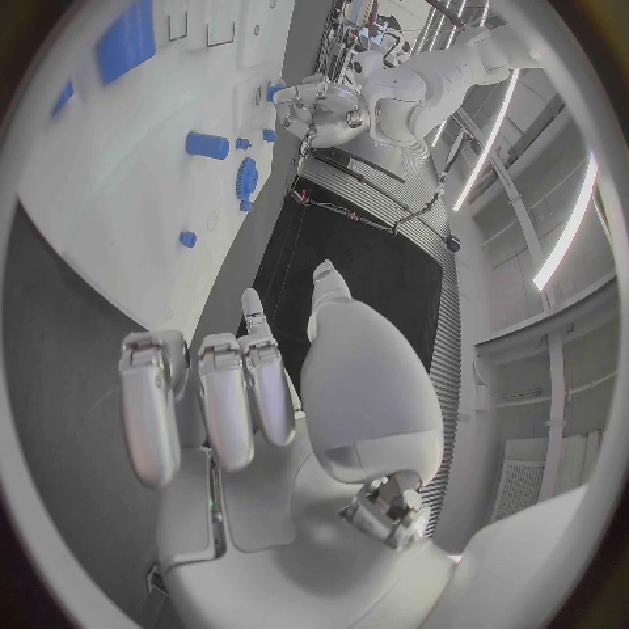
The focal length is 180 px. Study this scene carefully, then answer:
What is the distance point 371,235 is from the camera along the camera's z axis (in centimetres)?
111.4

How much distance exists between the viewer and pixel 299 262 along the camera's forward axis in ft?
3.27

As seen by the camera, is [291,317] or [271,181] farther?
[291,317]

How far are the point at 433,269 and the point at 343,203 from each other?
0.83 metres

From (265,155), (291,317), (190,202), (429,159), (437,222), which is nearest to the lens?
(190,202)

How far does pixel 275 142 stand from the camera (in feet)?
1.14

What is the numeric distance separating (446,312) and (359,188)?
109.2 cm

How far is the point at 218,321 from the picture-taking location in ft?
1.19

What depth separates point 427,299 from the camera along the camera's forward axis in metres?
1.14

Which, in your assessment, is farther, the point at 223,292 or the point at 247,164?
the point at 223,292

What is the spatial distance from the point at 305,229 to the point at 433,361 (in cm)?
118.8

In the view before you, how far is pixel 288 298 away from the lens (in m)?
0.96

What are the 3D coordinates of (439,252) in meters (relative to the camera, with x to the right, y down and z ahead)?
(1.209, -0.465, 1.342)

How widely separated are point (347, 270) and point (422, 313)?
611 millimetres

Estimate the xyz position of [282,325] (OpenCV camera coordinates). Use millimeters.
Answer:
(-143, 47, 926)

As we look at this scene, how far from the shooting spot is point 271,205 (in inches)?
21.29

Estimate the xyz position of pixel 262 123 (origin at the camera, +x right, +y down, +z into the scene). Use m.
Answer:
(-0.084, -0.276, 0.241)

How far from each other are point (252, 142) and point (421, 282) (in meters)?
1.29

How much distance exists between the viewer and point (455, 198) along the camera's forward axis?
2.13m

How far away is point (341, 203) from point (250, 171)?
934 millimetres

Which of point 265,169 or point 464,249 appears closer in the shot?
point 265,169

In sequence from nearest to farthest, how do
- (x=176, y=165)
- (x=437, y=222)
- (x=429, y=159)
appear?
(x=176, y=165) < (x=437, y=222) < (x=429, y=159)

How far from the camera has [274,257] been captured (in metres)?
0.97
